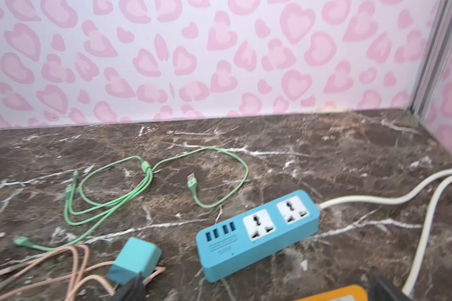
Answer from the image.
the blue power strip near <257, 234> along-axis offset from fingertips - 15 cm.
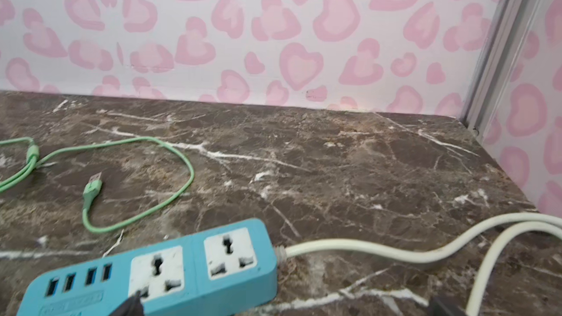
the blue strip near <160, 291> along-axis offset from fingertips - 6 cm.
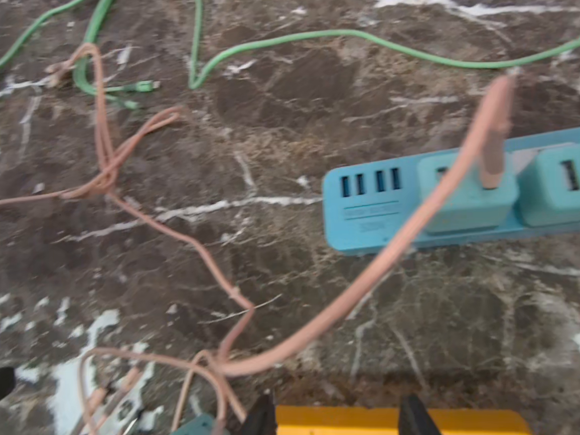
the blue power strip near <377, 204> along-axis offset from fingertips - 11 cm.
